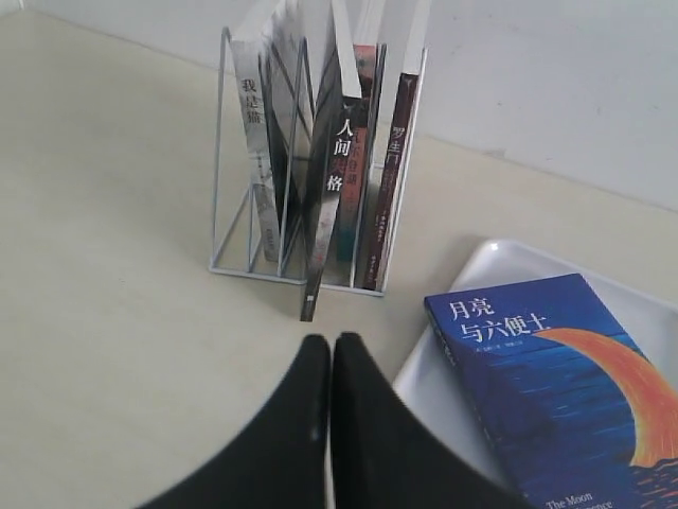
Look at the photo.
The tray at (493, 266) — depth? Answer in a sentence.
The depth is 48.8 cm.
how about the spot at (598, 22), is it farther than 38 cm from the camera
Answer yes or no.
yes
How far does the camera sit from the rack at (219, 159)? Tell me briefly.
60.4 cm.
